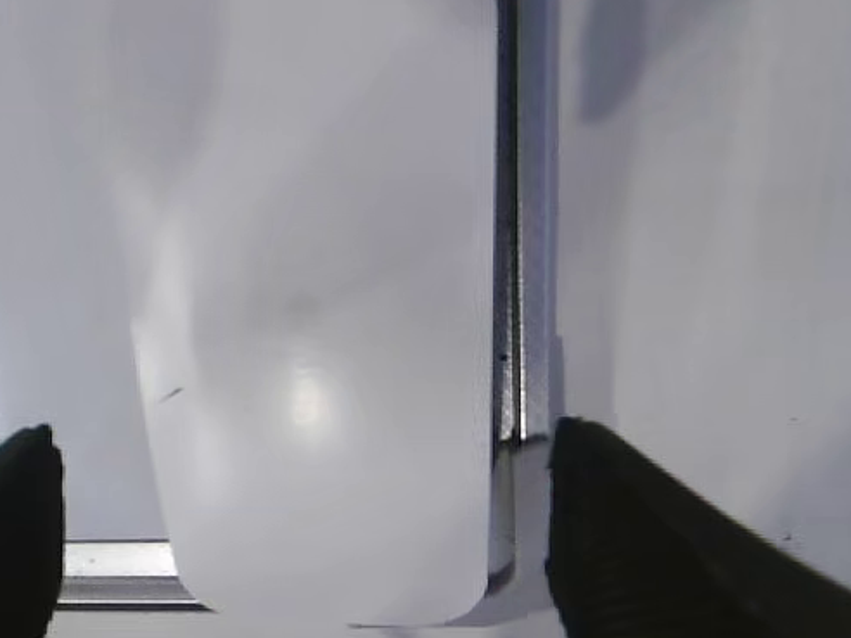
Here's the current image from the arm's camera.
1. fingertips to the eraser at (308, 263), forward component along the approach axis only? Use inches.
1.0 inches
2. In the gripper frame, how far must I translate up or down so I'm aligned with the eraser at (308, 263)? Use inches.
up by 0.9 inches
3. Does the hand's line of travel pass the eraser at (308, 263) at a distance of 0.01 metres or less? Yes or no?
no
